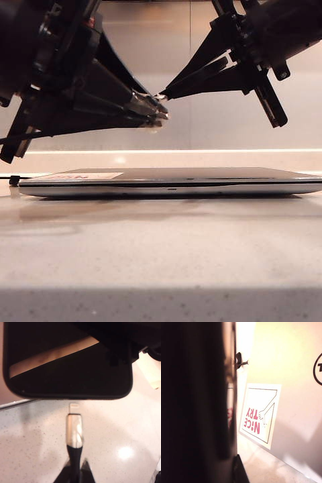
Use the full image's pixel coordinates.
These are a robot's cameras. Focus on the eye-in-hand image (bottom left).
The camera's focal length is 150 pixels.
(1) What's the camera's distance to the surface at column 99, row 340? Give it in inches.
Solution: 3.9 in
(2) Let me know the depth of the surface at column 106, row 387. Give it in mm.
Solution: 93 mm
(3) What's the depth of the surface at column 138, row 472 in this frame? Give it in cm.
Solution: 26.2 cm
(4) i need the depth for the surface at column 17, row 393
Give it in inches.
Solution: 3.1 in
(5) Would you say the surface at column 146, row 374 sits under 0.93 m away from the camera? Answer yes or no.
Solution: yes
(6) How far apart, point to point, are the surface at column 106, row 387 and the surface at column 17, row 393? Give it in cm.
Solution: 5.0 cm
